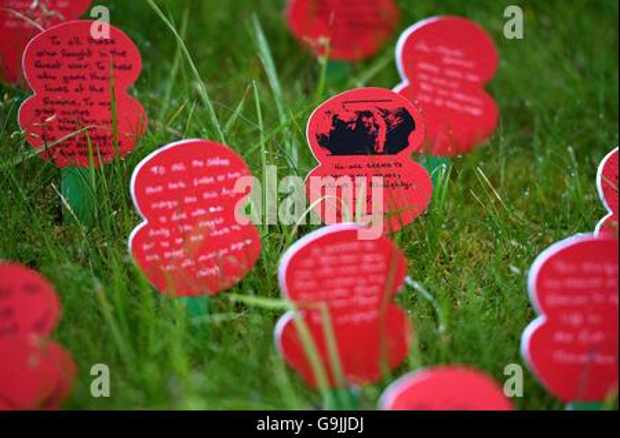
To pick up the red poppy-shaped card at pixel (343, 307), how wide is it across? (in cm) 8.9cm
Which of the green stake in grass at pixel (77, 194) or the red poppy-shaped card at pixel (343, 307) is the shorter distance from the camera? the red poppy-shaped card
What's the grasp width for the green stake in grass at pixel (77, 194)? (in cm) 2.4cm
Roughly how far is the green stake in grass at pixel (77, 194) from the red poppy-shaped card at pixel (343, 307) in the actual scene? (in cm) 30.4cm
